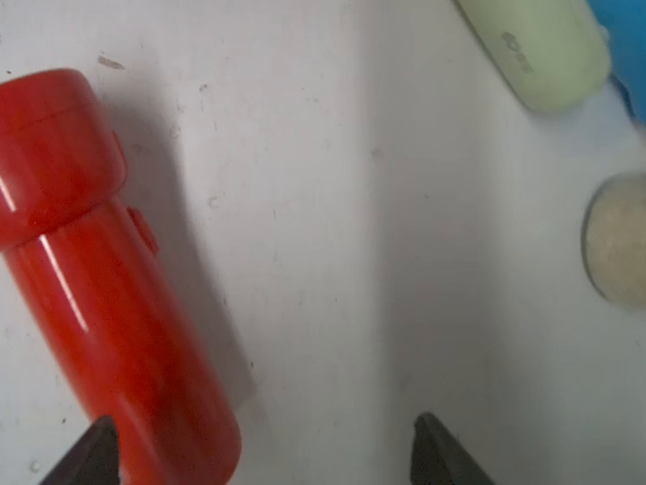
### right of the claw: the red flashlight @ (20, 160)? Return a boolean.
False

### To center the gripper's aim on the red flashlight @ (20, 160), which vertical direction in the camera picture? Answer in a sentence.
To point right at the red flashlight @ (20, 160), the image-frame shift for the gripper is up.

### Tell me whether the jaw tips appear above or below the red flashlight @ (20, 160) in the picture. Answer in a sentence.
In the picture, the jaw tips are below the red flashlight @ (20, 160).

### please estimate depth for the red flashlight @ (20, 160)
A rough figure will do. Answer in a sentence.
The z-distance from the camera to the red flashlight @ (20, 160) is 0.10 meters.

